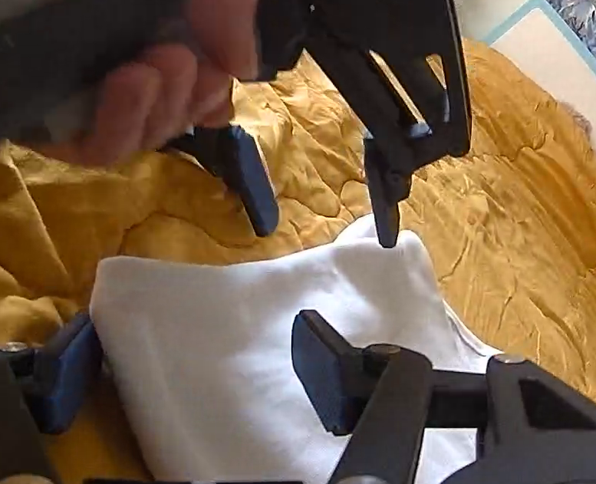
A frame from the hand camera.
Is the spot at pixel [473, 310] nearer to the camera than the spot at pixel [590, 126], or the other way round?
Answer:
The spot at pixel [473, 310].
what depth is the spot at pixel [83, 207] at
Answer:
About 19.9 centimeters.
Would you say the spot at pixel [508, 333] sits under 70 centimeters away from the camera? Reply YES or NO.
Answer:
YES.
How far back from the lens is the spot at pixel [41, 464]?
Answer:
About 6.0 centimeters.
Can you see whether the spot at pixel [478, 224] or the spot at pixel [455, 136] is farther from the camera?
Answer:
The spot at pixel [478, 224].
